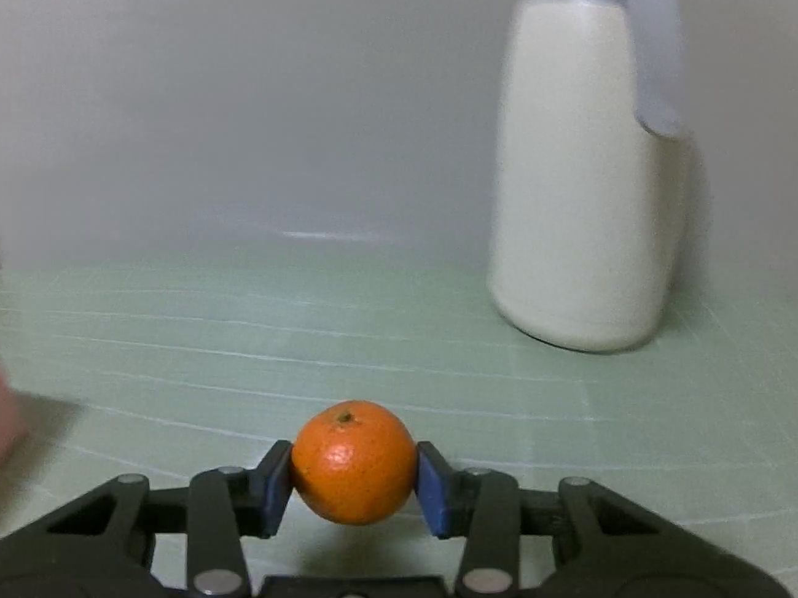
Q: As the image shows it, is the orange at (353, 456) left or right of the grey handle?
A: Left.
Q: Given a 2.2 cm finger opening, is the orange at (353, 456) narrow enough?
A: Nope.
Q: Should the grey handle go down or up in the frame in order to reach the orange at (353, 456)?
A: Down.
